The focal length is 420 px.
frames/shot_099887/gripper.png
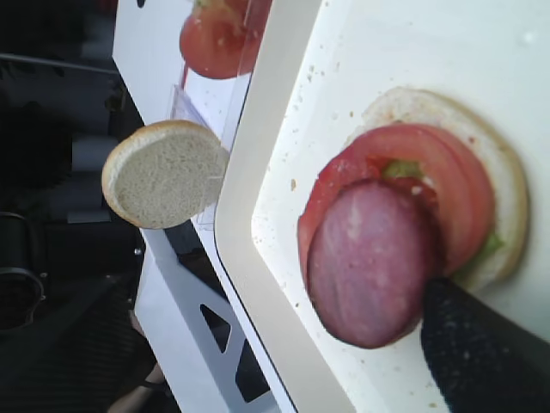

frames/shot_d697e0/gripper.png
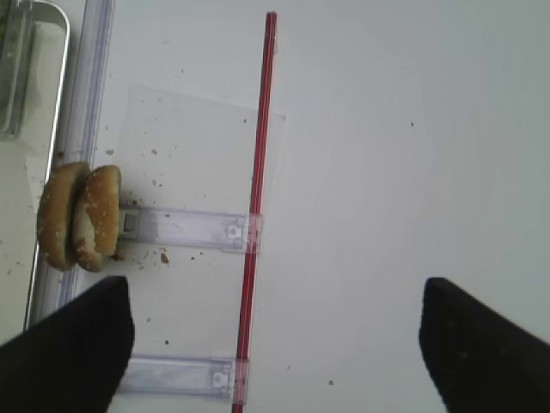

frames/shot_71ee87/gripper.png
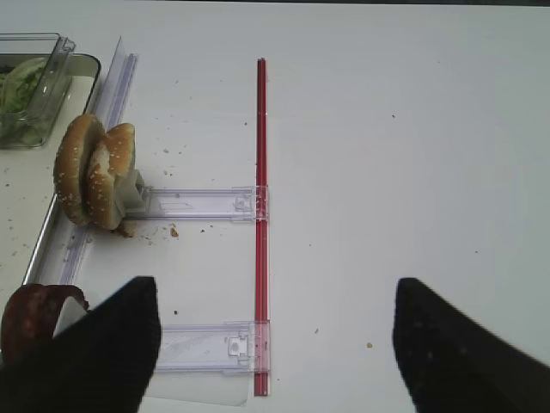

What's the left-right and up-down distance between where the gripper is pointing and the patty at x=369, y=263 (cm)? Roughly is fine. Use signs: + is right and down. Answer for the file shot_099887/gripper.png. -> [+3, -1]
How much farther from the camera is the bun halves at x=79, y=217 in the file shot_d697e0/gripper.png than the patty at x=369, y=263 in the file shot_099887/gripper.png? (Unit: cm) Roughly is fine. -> 19
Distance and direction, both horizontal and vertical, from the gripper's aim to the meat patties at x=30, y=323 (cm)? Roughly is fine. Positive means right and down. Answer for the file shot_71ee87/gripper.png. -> [-16, +10]
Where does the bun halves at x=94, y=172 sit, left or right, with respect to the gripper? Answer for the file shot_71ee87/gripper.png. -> left
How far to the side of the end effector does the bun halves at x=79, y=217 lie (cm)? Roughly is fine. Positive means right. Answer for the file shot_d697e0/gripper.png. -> -15
